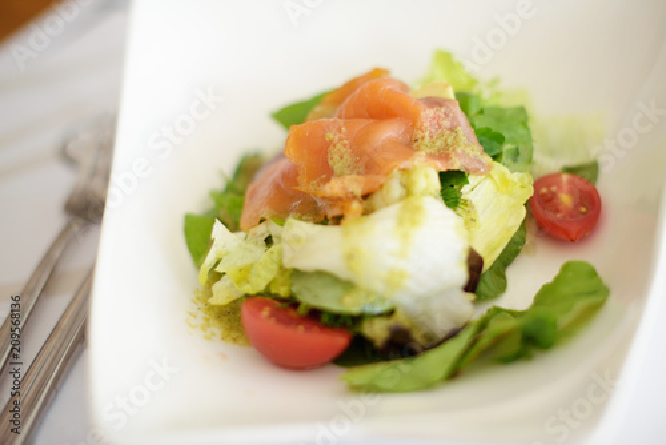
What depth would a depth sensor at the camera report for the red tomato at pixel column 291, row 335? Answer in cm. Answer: 26.2
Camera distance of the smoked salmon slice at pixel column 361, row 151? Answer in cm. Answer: 28.9
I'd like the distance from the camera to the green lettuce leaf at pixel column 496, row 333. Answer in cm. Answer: 24.9
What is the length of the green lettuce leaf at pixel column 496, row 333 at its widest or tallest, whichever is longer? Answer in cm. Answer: 7.7
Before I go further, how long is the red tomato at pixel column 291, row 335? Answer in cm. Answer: 3.2
